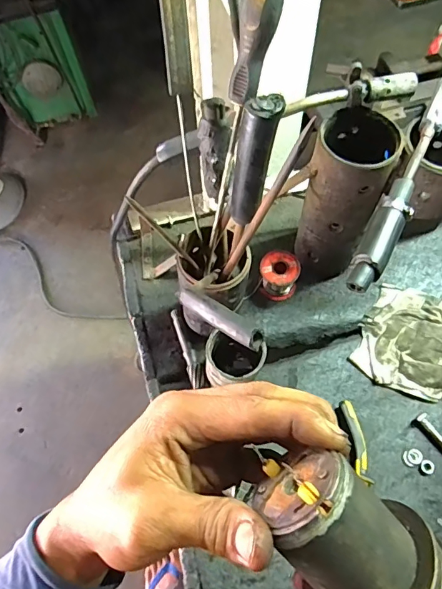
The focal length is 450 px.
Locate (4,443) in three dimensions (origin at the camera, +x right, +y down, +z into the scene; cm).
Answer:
(-68.8, 47.2, 141.3)

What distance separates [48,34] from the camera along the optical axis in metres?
1.676

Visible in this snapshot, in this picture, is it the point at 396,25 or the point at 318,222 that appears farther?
the point at 396,25

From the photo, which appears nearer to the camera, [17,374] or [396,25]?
[17,374]

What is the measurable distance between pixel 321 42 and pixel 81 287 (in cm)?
191.5

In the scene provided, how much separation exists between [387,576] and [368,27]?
270.9 cm

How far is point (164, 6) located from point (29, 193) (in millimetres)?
1728

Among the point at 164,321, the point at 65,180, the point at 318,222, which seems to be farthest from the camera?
the point at 65,180

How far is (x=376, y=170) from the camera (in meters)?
0.466

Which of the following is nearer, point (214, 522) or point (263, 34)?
point (214, 522)

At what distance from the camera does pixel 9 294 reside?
66.34 inches

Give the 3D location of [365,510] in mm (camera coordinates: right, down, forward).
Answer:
(62, 93, 191)

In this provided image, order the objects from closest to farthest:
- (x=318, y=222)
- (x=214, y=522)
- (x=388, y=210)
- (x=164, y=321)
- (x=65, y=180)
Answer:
(x=214, y=522), (x=388, y=210), (x=318, y=222), (x=164, y=321), (x=65, y=180)

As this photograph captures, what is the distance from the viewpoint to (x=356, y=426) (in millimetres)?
556

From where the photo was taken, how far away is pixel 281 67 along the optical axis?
2.252 ft

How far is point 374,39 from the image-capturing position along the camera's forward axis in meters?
2.228

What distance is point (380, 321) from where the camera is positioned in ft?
2.058

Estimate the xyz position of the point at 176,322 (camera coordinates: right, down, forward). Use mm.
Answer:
(-61, 39, 622)

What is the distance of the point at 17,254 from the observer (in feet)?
5.730

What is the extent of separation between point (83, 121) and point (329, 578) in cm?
217.4

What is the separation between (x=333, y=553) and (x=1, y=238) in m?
1.918

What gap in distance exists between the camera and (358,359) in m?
0.613

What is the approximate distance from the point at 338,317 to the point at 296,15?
43.7 centimetres
